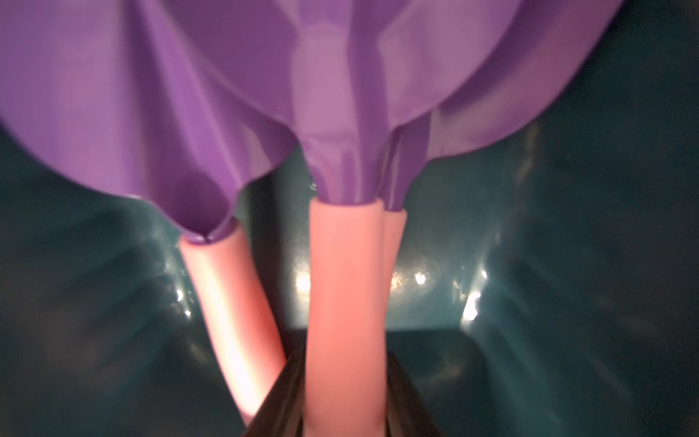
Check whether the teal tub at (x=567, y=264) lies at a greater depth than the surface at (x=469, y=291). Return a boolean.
False
